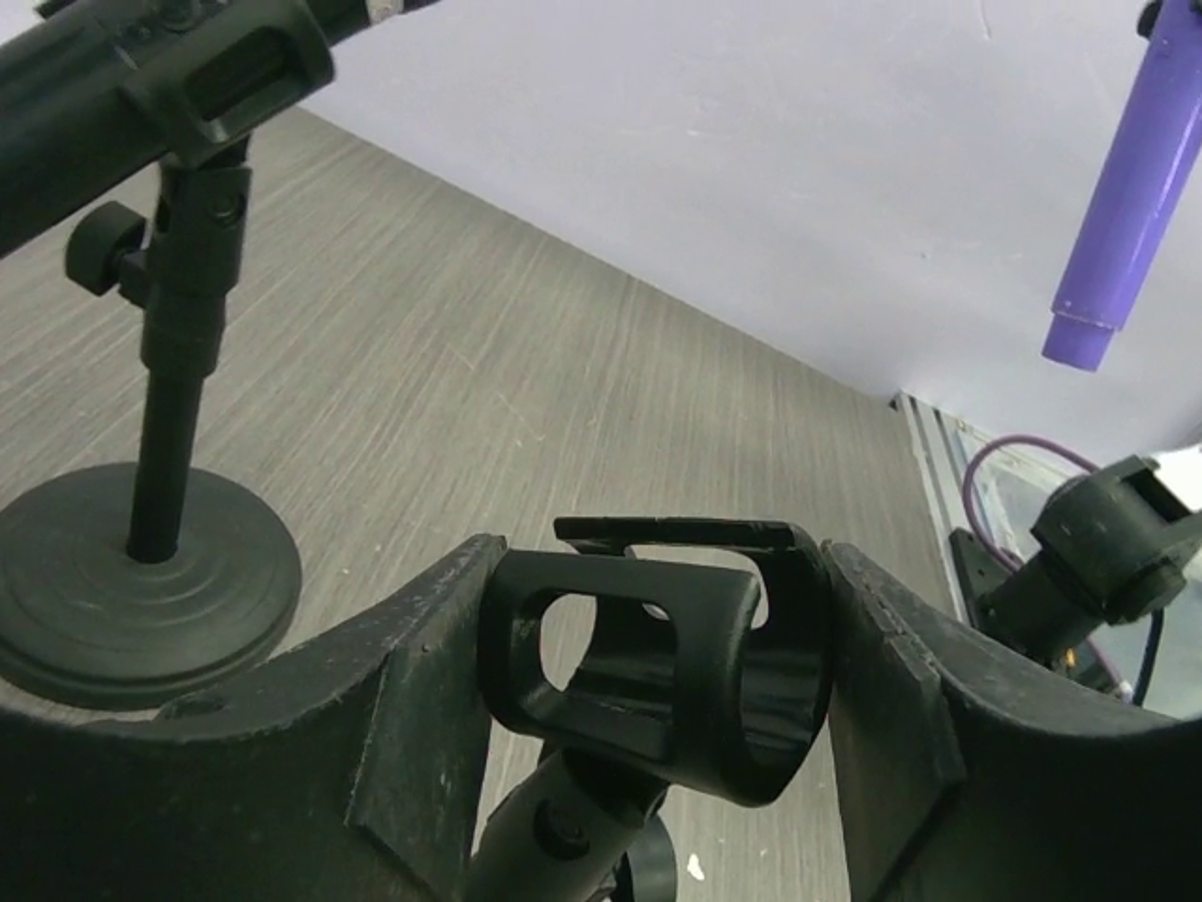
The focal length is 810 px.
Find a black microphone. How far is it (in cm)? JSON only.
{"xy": [141, 79], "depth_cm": 17.3}
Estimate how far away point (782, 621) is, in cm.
12.2
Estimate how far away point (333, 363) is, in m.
0.465
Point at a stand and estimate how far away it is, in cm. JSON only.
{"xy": [115, 619], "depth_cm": 28.6}
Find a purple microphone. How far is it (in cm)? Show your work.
Position in the image: (1193, 55)
Edges: (1102, 173), (1176, 200)
Apparent size = √((1176 - 1102)² + (200 - 173)²) = 79 px
Real size ≈ 3.1 cm
Distance = focal length · real size / apparent size = 810 · 3.1 / 79 = 31.8 cm
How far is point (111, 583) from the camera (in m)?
0.293
